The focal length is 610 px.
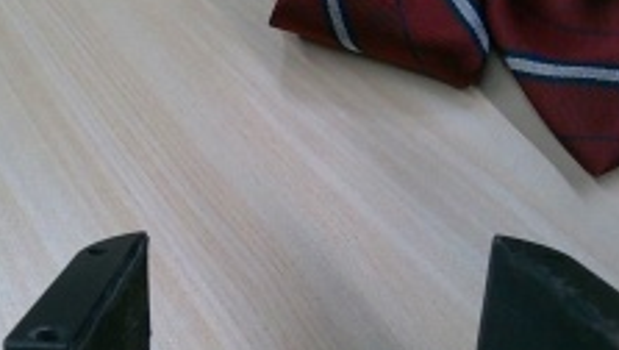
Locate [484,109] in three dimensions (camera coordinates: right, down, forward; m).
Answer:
(0.052, -0.019, 0.188)

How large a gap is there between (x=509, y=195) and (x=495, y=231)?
1.2cm

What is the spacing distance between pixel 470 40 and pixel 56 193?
136mm

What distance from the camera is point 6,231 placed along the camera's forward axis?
0.616ft

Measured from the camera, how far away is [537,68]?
0.175 metres

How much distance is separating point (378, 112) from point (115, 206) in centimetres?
8.8

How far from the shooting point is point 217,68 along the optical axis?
0.206m

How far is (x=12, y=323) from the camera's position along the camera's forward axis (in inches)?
6.82

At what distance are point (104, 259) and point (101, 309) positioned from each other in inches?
0.60

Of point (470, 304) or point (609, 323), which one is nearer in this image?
point (609, 323)

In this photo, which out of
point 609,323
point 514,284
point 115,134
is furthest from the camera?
point 115,134

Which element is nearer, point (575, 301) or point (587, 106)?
point (575, 301)

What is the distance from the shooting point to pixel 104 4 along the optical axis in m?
0.226

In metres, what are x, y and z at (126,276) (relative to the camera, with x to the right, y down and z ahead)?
(-0.027, 0.015, 0.086)

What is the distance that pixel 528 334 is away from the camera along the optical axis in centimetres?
8.7

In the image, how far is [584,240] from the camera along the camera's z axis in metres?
0.167

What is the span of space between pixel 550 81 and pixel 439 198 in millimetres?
43

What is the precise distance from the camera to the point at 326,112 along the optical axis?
0.636 ft

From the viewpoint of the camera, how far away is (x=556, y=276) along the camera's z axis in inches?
3.34

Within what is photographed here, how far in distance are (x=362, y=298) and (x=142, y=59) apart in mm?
114

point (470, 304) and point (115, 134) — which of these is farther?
point (115, 134)

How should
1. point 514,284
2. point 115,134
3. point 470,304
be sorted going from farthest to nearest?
point 115,134 → point 470,304 → point 514,284

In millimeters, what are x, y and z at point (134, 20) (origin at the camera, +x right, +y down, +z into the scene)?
(-64, -56, 220)
